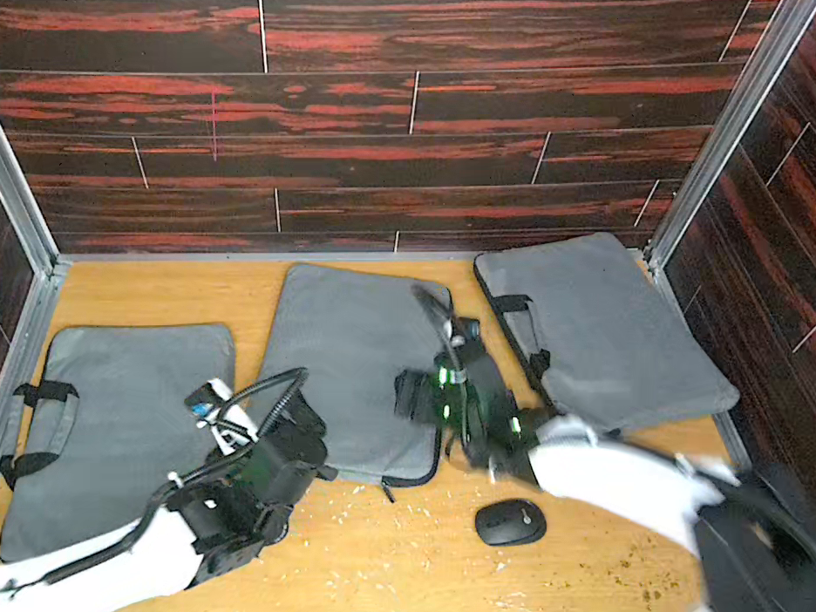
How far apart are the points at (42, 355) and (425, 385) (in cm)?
64.8
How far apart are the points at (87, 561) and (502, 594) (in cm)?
56.9
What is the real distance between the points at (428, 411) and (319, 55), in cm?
52.4
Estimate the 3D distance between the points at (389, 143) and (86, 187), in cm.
53.6
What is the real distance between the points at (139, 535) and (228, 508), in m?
0.114
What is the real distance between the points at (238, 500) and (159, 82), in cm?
64.5
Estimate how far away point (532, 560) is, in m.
0.869
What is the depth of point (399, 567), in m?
0.867
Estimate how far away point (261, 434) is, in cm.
61.4
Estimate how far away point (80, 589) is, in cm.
48.1
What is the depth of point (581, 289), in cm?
113.3
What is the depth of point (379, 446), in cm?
93.3
